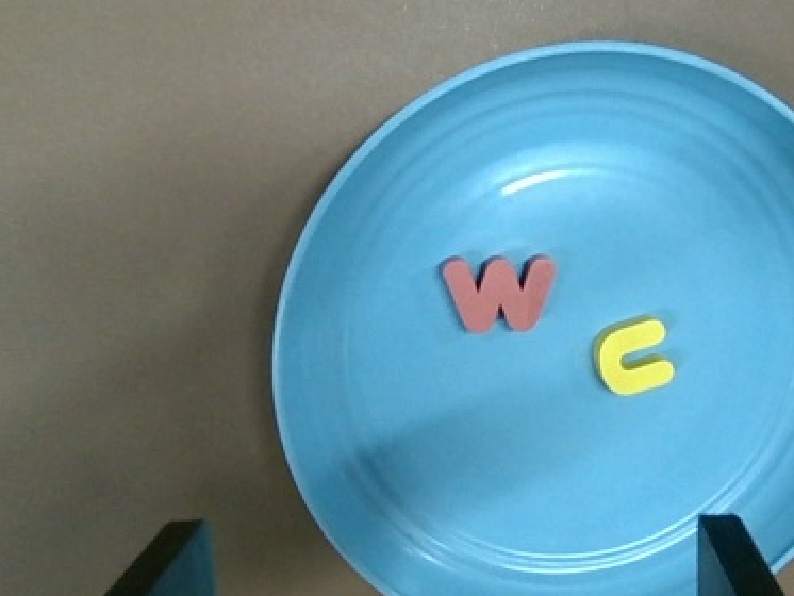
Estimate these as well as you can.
- Q: how far are the fingertips from the light blue plate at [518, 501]?
a) 21.0 cm
b) 11.8 cm
- b) 11.8 cm
